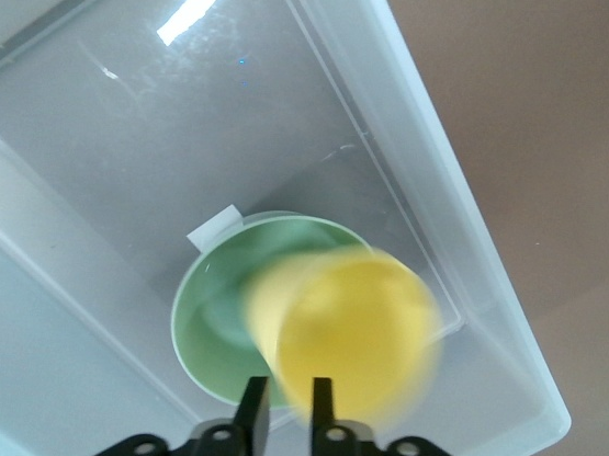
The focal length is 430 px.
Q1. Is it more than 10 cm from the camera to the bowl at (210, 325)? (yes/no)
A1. yes

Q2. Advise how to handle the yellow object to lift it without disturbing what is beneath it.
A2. Grip its rim and lift straight up

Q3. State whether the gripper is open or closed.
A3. Open

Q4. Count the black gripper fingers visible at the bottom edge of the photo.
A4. Two

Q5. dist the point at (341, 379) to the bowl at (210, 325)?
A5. About 10.0 cm apart.

